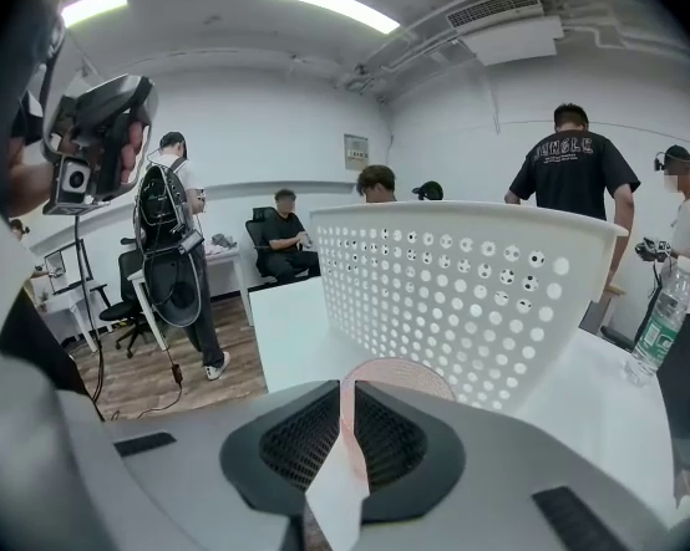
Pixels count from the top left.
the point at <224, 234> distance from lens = 7 feet
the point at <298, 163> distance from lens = 8 feet
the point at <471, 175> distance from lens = 7 feet
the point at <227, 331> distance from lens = 6 feet
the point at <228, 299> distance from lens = 8 feet
